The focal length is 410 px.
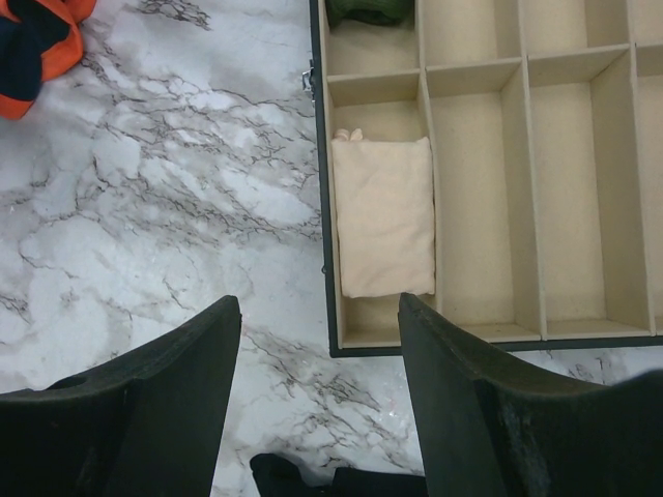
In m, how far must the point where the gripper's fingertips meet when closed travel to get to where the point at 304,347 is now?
0.155

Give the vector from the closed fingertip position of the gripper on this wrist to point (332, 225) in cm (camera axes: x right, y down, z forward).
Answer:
(0.5, -3.5, 9.5)

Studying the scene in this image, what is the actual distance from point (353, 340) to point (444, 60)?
0.199 m

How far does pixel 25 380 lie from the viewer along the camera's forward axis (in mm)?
320

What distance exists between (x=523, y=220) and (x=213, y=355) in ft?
0.674

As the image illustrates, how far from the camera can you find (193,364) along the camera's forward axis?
3.93 inches

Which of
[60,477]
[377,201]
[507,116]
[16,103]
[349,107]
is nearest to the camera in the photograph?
[60,477]

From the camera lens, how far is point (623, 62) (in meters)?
0.232

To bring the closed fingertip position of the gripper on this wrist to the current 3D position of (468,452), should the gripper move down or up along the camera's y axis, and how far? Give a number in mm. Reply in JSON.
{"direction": "down", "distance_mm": 18}

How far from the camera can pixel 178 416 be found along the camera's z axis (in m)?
0.091

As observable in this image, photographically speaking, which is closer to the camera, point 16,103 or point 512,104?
point 512,104

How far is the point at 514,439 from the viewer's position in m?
0.056

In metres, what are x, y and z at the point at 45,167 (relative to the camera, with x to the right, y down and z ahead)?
(-0.230, -0.066, 0.320)

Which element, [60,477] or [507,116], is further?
[507,116]

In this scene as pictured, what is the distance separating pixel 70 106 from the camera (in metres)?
0.318

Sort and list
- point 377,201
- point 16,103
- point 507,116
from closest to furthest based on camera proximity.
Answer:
point 377,201 → point 507,116 → point 16,103

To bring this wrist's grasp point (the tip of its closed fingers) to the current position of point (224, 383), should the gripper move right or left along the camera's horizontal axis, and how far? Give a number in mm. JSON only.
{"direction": "left", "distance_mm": 28}

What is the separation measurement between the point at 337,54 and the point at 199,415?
262 millimetres

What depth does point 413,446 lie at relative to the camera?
0.285 meters

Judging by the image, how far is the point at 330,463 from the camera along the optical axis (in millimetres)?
291

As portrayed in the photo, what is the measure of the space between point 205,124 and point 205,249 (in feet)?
0.307

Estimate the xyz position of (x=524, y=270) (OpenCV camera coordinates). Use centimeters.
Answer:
(11.8, 1.2, 25.1)

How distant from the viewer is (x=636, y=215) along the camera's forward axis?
0.229 m

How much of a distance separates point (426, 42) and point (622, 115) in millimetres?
132

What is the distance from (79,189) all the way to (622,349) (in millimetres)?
411

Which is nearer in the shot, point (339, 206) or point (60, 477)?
point (60, 477)

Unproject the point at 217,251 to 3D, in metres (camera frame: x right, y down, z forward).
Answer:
(-0.087, 0.000, 0.303)
